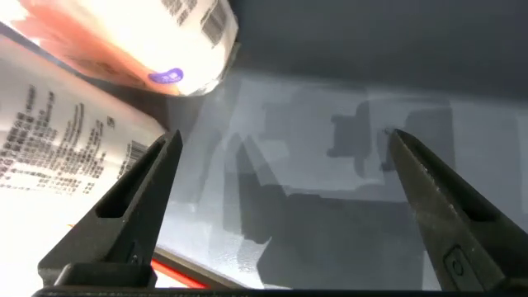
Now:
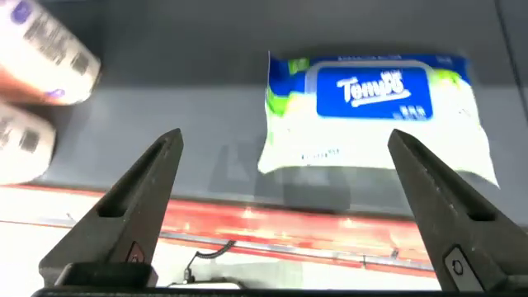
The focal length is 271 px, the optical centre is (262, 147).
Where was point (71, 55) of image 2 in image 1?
[204, 5]
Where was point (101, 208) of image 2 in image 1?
on the gripper
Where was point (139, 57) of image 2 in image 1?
[310, 18]
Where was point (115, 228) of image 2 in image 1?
on the gripper
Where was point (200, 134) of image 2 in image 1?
hidden
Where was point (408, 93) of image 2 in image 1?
out of view
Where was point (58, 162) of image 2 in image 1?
hidden
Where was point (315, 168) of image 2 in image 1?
out of view
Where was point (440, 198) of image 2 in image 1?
on the gripper
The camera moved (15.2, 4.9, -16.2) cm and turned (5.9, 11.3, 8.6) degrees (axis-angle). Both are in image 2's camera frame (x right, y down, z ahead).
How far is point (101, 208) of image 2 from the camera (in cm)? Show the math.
Match in image 1: it moves with the camera, so can't triangulate
Estimated depth ≈ 8.1 cm
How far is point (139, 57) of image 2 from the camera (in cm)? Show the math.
Match in image 1: (310, 18)
Lens distortion: small
With the camera's turn undone = (310, 18) rotated by (-5.9, -11.3, -8.6) degrees = (239, 50)
Disparity in x = 239 - 139 = 100 px
Pixels from centre = 239 - 262 = -23 px
Depth = (focal length × move right - pixels from centre × move ahead) / disparity = (271 × 15.2 - (-23) × (-16.2)) / 100 = (4119.2 - 372.6) / 100 = 3746.6 / 100 = 37.5 cm
